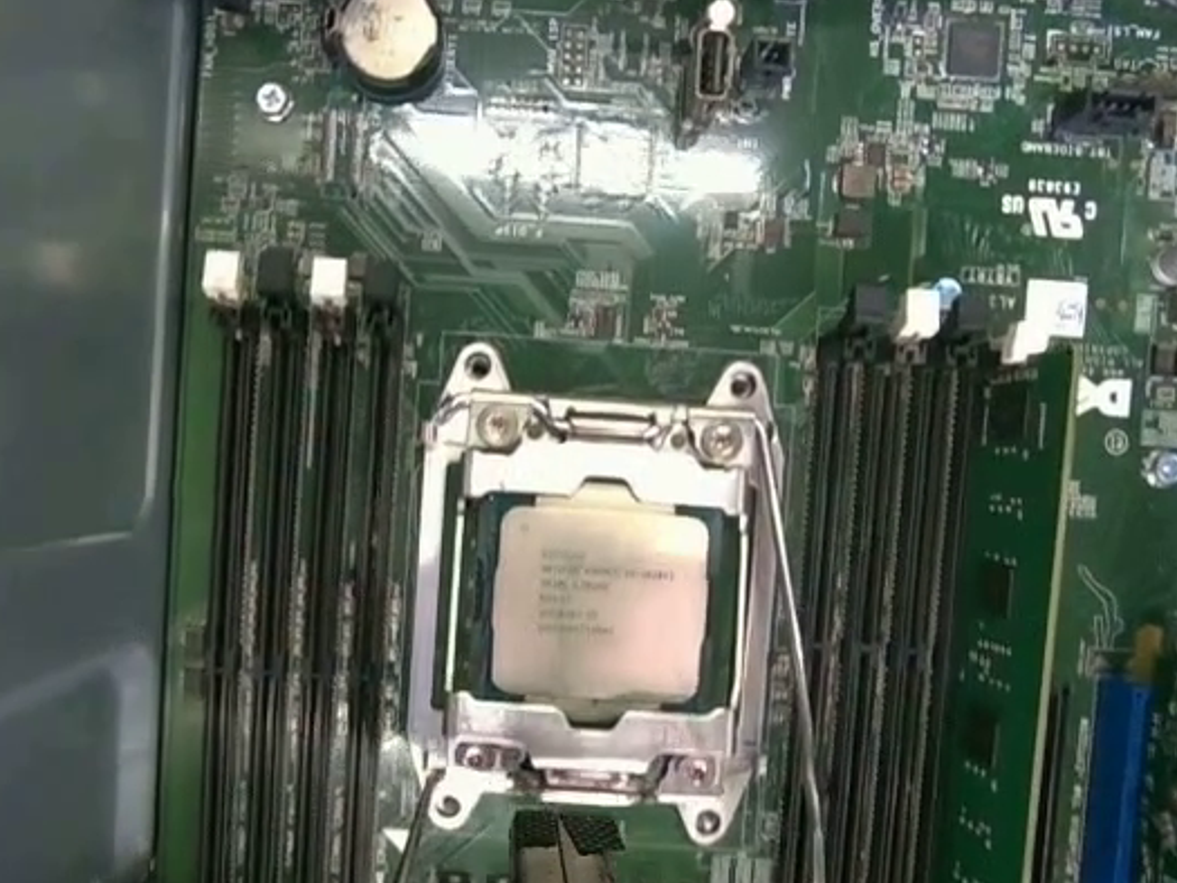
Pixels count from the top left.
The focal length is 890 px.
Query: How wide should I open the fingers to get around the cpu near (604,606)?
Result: 0.044 meters
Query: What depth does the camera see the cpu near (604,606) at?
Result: 0.185 meters
